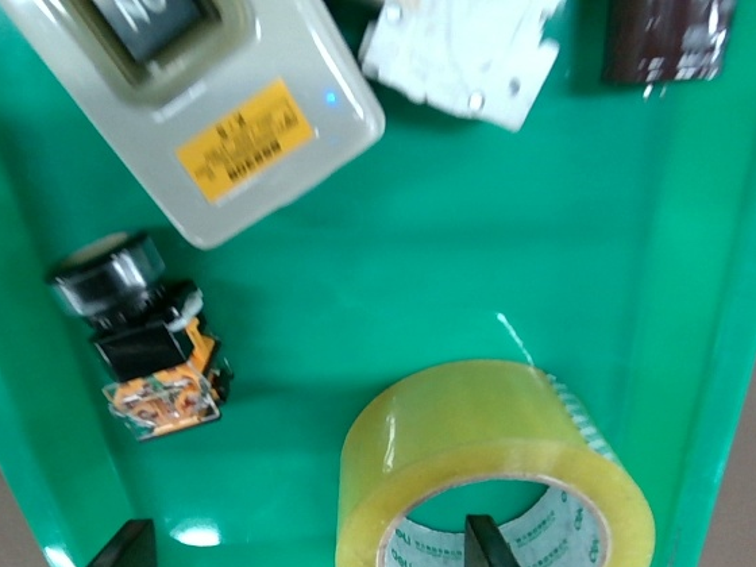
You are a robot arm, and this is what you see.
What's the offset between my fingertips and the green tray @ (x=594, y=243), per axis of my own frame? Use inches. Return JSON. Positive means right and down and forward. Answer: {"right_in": 3.8, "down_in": -3.6, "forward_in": 0.9}
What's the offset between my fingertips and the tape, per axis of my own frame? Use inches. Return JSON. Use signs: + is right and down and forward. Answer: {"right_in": 1.9, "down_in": -1.2, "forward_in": 0.4}
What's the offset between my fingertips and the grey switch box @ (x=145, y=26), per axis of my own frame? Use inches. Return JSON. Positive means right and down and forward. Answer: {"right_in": -1.2, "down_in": -5.1, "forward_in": -1.8}
